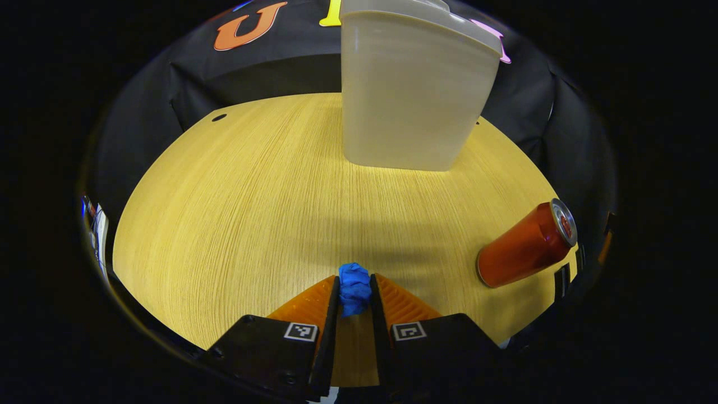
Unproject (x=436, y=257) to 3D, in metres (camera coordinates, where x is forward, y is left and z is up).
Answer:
(0.170, -0.085, -0.062)

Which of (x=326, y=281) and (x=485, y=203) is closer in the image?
(x=326, y=281)

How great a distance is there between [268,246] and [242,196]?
9.3 centimetres

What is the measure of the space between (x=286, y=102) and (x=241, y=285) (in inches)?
20.37

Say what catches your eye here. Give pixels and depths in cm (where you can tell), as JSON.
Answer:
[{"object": "pale garbage bin", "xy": [412, 92], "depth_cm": 14.8}, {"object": "wooden table", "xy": [235, 213], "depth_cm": 18.6}, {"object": "red pop can", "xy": [527, 244]}]

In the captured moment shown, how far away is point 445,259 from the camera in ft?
0.552

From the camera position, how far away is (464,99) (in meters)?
0.143

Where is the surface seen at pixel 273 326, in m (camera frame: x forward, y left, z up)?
(0.060, 0.040, -0.065)

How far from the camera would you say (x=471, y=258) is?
0.552ft

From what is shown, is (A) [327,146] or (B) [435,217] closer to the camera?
(B) [435,217]

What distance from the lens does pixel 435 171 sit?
0.256 m

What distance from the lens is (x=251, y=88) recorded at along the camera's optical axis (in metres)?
0.390

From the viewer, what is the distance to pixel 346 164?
249 millimetres

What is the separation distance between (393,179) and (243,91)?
23.92 inches

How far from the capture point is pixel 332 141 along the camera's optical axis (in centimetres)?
28.3

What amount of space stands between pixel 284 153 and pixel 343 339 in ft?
0.945

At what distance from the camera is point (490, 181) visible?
257 millimetres

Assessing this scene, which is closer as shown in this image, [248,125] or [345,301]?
[345,301]
